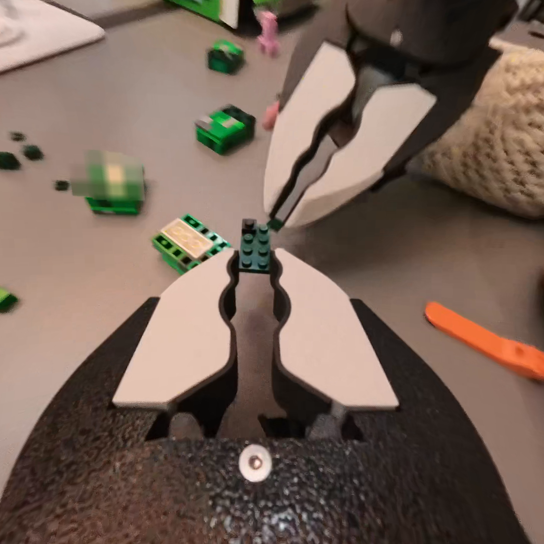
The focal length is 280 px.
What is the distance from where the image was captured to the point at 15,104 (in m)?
0.242

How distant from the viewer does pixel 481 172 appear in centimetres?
23.2

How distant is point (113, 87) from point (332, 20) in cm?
25.0

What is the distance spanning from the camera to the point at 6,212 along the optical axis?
0.588 feet

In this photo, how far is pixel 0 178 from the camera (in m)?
0.193

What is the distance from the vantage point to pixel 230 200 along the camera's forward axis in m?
0.221

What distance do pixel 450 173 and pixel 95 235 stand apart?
0.919ft

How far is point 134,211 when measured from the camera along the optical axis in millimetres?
193

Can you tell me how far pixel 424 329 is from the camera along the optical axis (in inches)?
7.39

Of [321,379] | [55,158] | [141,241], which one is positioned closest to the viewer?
[321,379]

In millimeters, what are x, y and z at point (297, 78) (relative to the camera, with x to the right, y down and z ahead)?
(13, -103, 149)

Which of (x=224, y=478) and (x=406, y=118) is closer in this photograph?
(x=224, y=478)

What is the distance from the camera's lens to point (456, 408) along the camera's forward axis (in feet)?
0.215

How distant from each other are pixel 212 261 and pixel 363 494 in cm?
8.8

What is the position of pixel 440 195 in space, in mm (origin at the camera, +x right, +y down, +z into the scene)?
(154, -70, 267)

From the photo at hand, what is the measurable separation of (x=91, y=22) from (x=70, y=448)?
0.523m

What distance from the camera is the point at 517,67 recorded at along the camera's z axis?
0.207 metres

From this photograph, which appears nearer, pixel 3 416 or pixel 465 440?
pixel 465 440

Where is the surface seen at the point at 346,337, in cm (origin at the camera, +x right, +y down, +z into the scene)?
(2.1, 1.9, 8.2)

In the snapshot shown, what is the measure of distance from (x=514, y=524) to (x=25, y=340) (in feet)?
0.646

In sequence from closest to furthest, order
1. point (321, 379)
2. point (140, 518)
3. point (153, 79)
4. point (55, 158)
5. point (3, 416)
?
point (140, 518), point (321, 379), point (3, 416), point (55, 158), point (153, 79)

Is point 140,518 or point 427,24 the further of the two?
point 427,24
